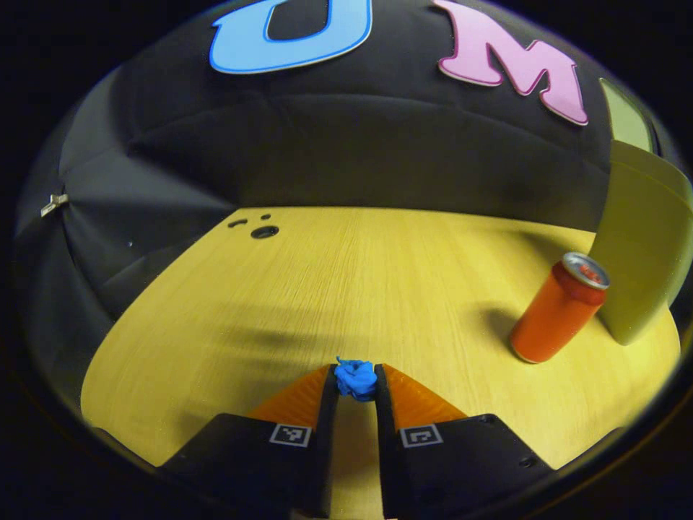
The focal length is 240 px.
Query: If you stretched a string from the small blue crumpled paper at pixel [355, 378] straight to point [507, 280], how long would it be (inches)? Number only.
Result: 10.5
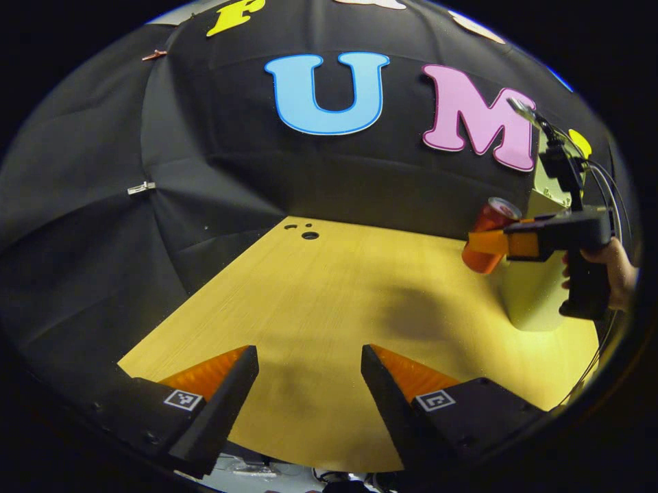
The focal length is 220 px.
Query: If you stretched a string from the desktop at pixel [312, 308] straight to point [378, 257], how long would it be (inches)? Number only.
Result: 10.2
